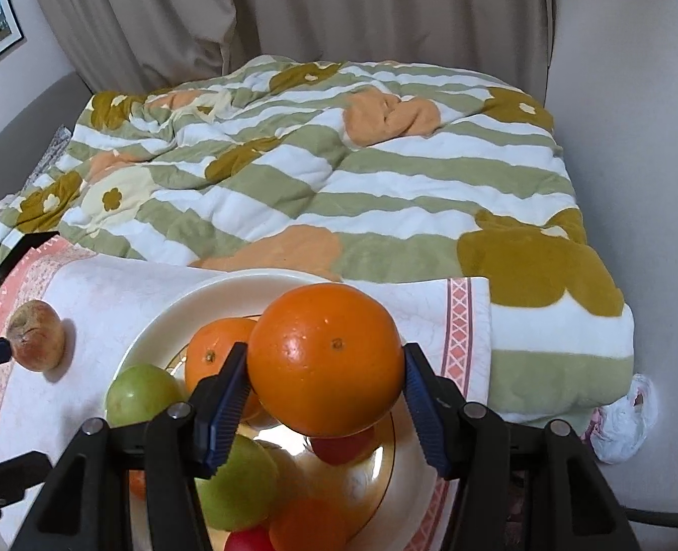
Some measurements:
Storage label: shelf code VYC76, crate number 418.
camera-to-pixel x=509, y=116 minus camera-to-cream plate at x=157, y=326, in centimeters? Digits only.
42.0

Need depth of pixel x=212, y=360 from the camera. (in centimeters) Digits only.
14.2

Ranking pixel x=232, y=405 and pixel x=567, y=208 by distance from the camera, which comes out farther?
pixel x=567, y=208

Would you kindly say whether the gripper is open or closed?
The gripper is closed around an orange fruit.

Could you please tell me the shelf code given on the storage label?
The shelf code is VYC76.

Using depth, how far is the cream plate at x=157, y=326 from pixel x=234, y=158, in centimeters? Digits only.
52.2

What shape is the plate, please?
Round

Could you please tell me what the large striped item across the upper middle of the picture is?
A bed quilt

